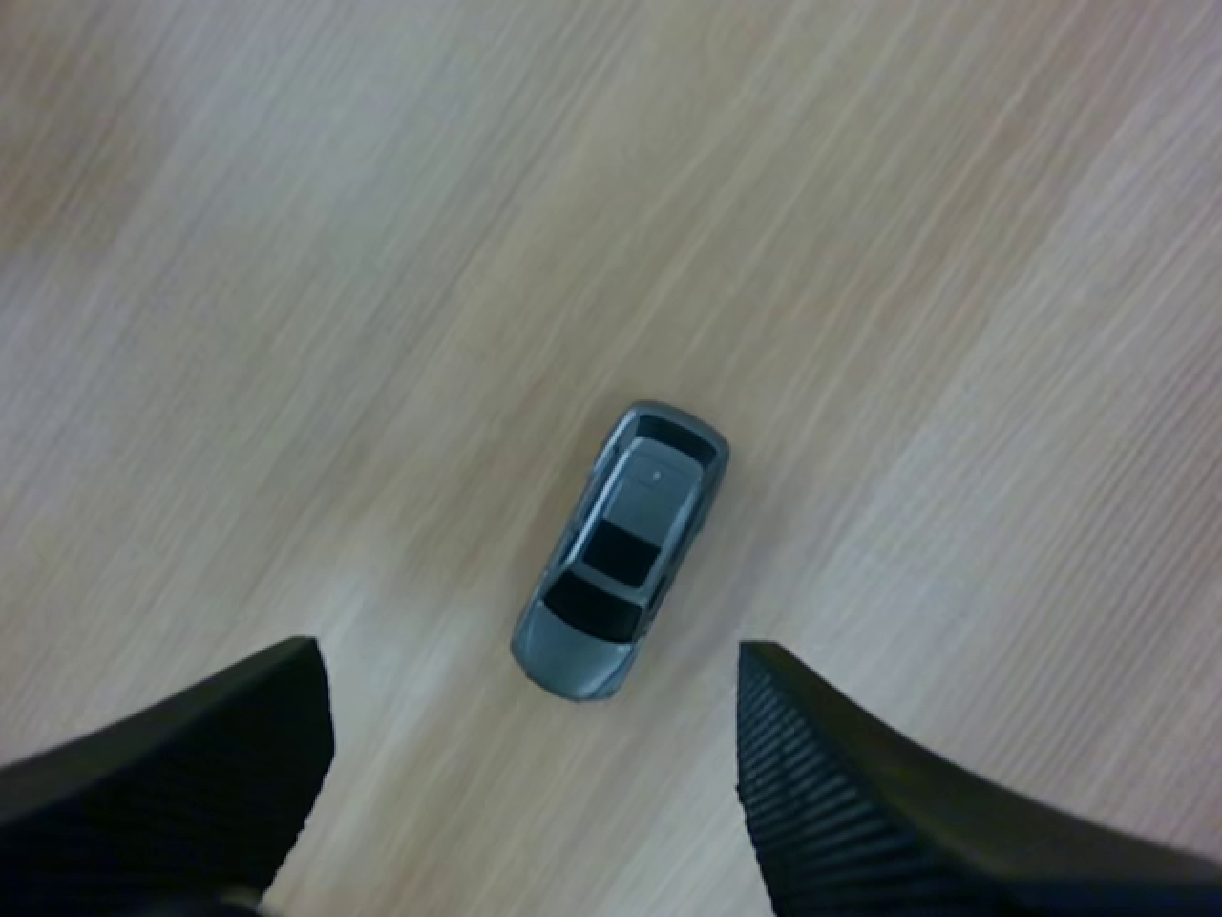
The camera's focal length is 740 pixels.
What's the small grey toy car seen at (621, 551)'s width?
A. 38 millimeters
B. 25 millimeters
B
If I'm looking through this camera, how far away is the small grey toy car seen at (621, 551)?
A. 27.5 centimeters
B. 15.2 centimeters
B
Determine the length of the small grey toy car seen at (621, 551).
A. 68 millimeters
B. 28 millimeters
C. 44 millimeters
A
